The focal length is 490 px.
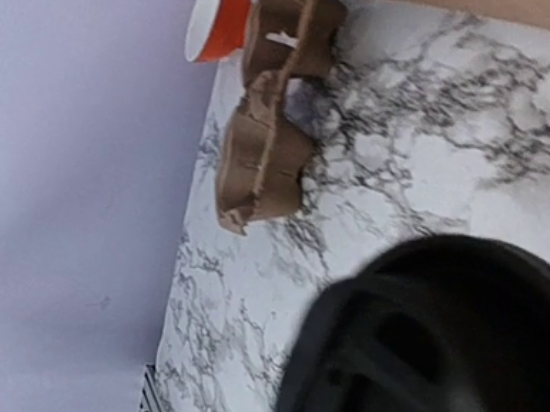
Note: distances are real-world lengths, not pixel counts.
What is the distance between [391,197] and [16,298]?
57.3cm

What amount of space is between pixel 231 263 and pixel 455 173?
0.288 meters

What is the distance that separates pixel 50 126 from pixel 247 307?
1.268 feet

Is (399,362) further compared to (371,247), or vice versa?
(371,247)

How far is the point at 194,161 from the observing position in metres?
0.704

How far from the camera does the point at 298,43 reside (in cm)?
32.9

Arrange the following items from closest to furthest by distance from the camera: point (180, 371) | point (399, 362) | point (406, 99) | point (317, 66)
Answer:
point (399, 362), point (406, 99), point (317, 66), point (180, 371)

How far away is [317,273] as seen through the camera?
0.334 meters

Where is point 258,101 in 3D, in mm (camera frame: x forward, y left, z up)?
(365, 12, 78)

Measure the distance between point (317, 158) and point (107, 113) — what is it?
39.1 cm

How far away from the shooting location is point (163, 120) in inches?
26.52

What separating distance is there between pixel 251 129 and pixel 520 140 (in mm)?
244

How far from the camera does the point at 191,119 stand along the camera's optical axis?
0.691 m

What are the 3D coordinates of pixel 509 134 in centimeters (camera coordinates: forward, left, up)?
(20.6, -10.6, 3.4)

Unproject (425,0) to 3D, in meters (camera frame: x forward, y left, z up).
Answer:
(0.226, -0.075, 0.104)

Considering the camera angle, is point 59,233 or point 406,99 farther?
point 59,233

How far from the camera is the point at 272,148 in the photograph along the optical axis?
1.108 ft

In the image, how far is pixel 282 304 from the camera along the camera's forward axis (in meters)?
0.368

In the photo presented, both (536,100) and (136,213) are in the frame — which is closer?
(536,100)

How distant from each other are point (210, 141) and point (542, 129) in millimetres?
471

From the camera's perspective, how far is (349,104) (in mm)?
334

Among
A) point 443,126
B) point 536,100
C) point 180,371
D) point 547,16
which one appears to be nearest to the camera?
point 547,16

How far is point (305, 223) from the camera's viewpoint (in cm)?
36.2
